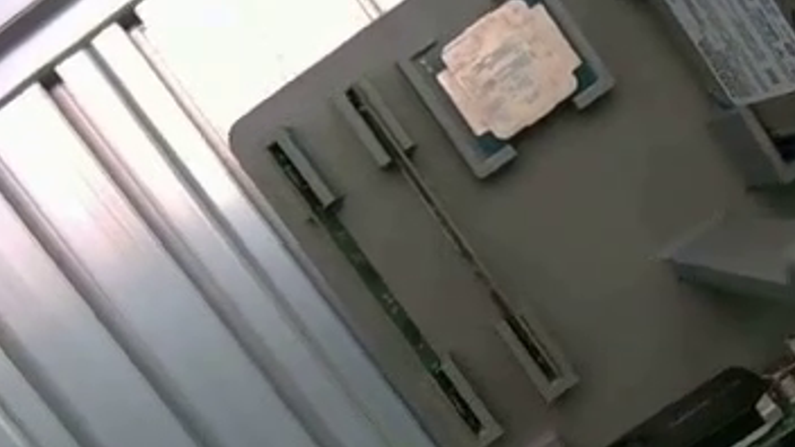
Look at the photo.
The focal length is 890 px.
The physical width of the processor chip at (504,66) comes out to 4.8 centimeters.
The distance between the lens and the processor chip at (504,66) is 33.9 centimeters.
